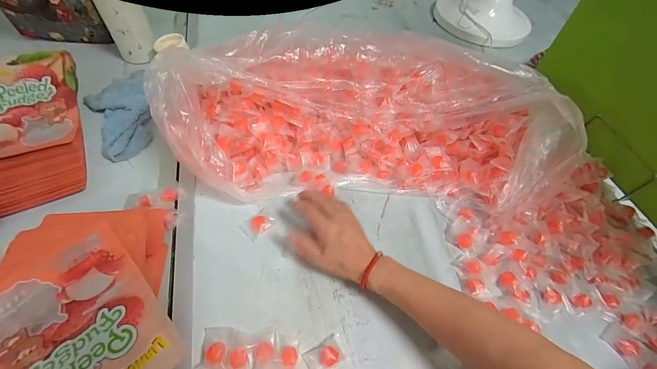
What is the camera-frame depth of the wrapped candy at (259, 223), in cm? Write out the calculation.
Edge pixels: (244, 233), (270, 212)
Real size across the line of sight ~ 5.0 cm
Apparent size = sqrt((270 - 244)**2 + (233 - 212)**2) = 33 px
Focal length ~ 300 px
Distance from the camera = focal length * real size / apparent size = 300 * 5.0 / 33 = 45.5 cm
